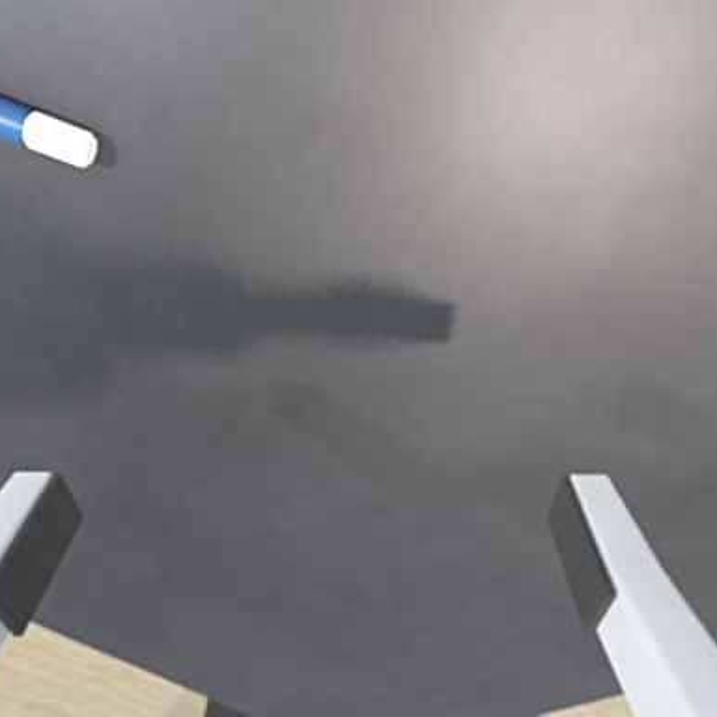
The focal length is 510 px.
Query: From the tips of the fingers, how far forward along the approach axis is the spot at pixel x=12, y=53?
Result: 65 millimeters.
Query: Distance the end effector must still advance to come level with the spot at pixel x=546, y=346?
Result: 64 millimeters.
Query: which way to nudge the arm for the spot at pixel x=12, y=53, left or right
Result: Left.
